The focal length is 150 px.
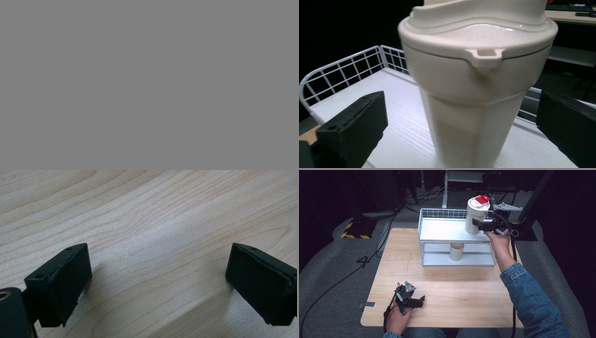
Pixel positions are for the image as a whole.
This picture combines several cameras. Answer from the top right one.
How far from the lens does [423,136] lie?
0.192 m

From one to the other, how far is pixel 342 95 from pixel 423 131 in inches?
6.67

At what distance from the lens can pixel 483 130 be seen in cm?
9.9

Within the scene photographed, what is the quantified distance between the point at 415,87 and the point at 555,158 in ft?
0.721

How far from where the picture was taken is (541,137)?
0.183 meters

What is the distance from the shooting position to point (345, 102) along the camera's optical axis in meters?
0.249

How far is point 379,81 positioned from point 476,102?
25.8 cm

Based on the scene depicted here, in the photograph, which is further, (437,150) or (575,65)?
(575,65)

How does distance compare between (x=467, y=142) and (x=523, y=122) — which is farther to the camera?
(x=523, y=122)

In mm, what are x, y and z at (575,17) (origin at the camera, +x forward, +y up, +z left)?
(1180, 515, -996)

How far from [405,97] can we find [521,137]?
0.589 ft

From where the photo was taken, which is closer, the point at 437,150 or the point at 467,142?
the point at 467,142

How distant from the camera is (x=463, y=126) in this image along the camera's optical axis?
99 mm

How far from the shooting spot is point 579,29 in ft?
5.042

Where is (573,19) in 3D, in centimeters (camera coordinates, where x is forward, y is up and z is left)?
(115.6, 49.4, -96.0)

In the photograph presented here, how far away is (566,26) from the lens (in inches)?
62.75

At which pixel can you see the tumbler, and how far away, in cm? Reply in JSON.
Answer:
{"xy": [475, 105], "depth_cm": 8.4}

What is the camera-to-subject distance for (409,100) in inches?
9.77
